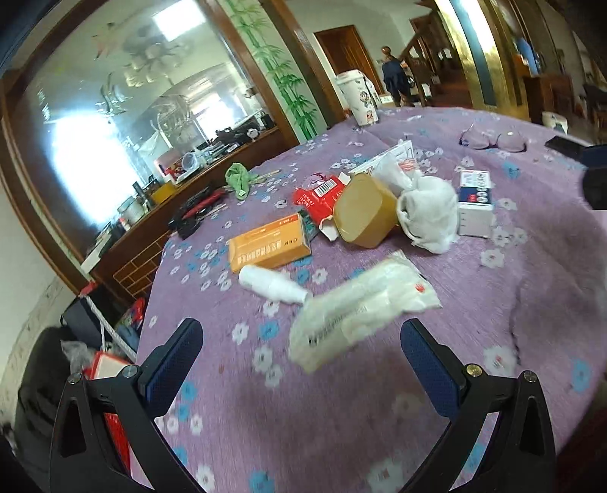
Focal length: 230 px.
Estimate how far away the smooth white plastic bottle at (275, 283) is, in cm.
23.8
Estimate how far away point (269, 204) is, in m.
0.456
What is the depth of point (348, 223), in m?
0.234
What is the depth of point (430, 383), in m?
0.072
